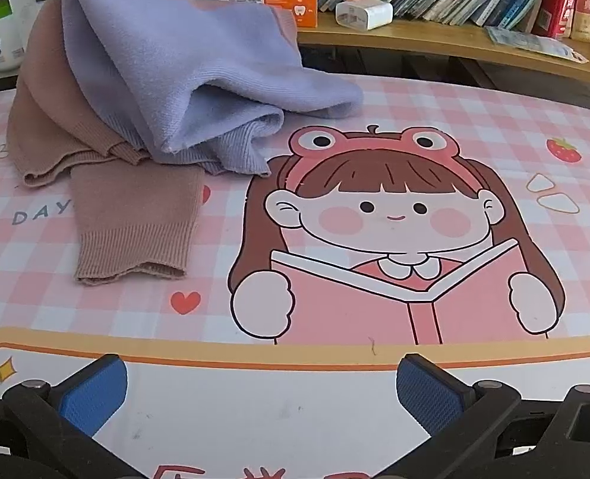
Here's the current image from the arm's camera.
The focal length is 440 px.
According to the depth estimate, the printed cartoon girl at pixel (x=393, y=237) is 27.6 centimetres from the camera.
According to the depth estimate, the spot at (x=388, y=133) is 36.3 centimetres from the camera.
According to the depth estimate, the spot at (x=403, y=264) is 26.0 centimetres from the camera.
